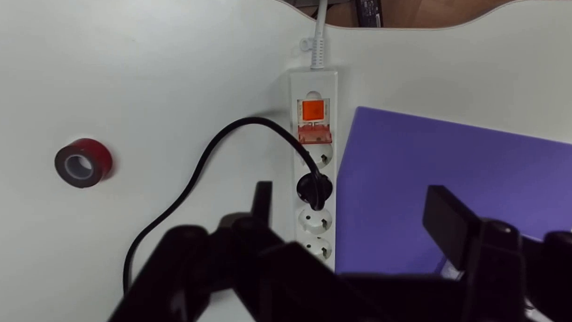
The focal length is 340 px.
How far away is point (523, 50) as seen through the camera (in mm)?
373

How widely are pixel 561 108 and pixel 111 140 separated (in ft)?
1.721

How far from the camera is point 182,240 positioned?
0.351ft

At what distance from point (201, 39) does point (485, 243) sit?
33.4 centimetres

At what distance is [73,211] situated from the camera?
0.437 meters

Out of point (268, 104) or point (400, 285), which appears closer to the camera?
point (400, 285)

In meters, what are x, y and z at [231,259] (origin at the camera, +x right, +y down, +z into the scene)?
(-0.018, 0.033, 0.114)

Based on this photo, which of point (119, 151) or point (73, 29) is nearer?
point (73, 29)

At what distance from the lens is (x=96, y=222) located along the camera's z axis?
1.459 ft

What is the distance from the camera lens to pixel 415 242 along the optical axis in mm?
467

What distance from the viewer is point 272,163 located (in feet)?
1.370

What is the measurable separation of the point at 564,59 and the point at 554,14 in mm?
52

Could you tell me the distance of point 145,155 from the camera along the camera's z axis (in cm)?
41.0

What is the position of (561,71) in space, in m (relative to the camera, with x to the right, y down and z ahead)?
(0.308, -0.099, 0.383)

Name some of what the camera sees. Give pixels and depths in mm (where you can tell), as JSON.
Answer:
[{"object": "black plug", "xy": [311, 190]}, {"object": "long white power strip", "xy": [314, 81], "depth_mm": 341}]

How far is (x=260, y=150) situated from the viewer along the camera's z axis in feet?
1.348

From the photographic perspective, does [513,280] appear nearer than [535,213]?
Yes

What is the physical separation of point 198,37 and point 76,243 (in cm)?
31.7
